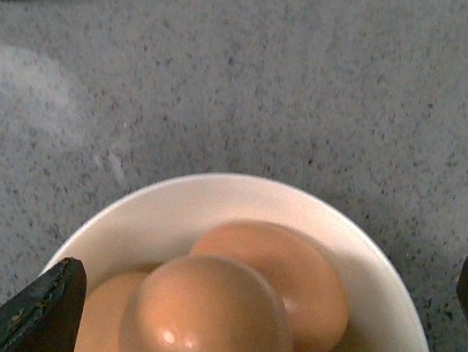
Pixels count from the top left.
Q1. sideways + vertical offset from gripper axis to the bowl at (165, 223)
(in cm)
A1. left: 3 cm, down: 3 cm

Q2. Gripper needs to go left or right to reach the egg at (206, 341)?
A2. left

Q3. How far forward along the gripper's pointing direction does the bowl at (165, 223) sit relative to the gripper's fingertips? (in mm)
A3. 52 mm

